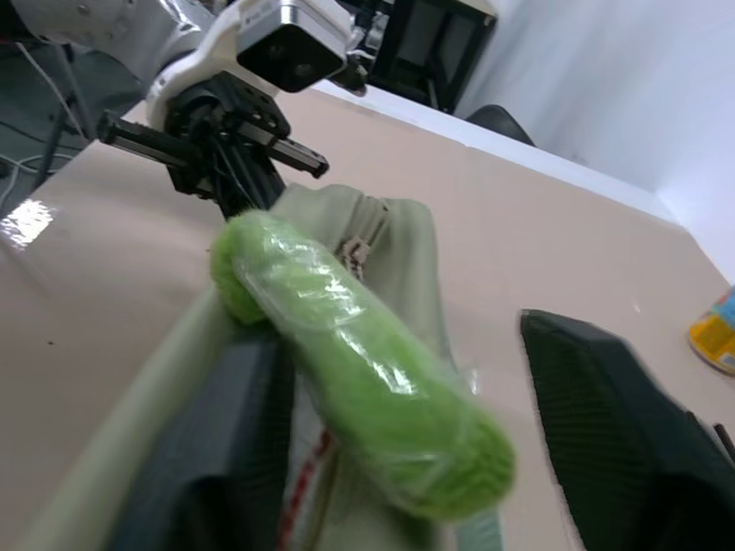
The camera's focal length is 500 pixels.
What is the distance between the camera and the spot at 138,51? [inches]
Roughly 11in
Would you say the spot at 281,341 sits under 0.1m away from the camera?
Yes
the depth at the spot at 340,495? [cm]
Roughly 10cm
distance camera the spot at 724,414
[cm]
Roughly 45cm
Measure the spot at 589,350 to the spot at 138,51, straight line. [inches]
Roughly 11in
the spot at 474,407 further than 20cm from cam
No
